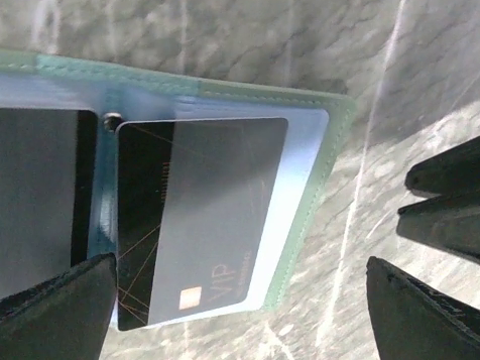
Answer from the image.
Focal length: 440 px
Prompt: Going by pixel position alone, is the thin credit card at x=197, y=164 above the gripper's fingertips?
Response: Yes

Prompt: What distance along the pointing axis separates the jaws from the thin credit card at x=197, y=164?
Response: About 21 mm

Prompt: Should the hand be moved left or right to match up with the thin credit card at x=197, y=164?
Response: Left

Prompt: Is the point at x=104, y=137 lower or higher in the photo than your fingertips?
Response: Higher

